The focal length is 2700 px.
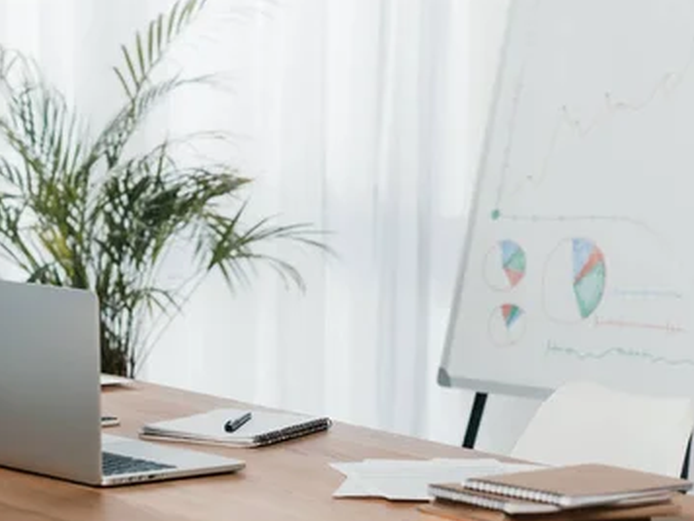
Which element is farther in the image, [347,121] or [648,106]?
[347,121]

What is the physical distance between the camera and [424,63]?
294 inches

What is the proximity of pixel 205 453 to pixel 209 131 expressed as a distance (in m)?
3.42

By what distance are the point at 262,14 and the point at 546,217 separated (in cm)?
145

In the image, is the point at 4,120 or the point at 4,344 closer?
the point at 4,344

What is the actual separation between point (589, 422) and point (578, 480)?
1586 mm

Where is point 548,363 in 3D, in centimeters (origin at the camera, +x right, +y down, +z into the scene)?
(45, 23, 601)

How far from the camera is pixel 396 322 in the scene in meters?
7.58

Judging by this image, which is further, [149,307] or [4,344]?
[149,307]

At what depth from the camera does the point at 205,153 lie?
280 inches

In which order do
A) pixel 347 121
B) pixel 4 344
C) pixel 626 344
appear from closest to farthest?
1. pixel 4 344
2. pixel 626 344
3. pixel 347 121

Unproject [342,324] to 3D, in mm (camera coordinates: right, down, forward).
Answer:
(-14, 180, 7563)

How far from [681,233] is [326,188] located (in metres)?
1.83

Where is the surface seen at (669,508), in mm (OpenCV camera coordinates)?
(372, 286, 3122)

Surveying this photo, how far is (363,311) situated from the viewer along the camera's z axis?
7524 mm

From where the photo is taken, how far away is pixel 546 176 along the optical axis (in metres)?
6.09

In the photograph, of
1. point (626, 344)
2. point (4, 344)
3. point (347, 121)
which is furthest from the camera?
point (347, 121)

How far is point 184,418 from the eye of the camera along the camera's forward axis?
4208 millimetres

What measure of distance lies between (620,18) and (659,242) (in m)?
0.54

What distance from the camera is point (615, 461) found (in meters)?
4.49

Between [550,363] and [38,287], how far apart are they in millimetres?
2741

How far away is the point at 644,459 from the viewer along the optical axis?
446cm

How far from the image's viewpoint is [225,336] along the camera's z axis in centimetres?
724
